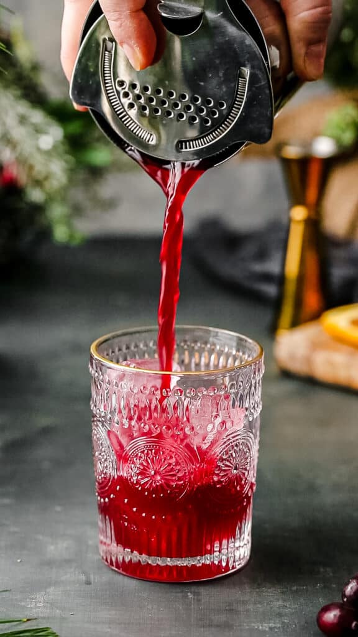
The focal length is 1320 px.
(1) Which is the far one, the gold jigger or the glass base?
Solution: The gold jigger.
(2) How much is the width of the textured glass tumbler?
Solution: 2.8 inches.
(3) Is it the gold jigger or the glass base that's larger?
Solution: The gold jigger.
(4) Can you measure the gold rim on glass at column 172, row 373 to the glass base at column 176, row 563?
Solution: 3.4 inches.
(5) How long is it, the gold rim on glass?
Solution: 3.0 inches.
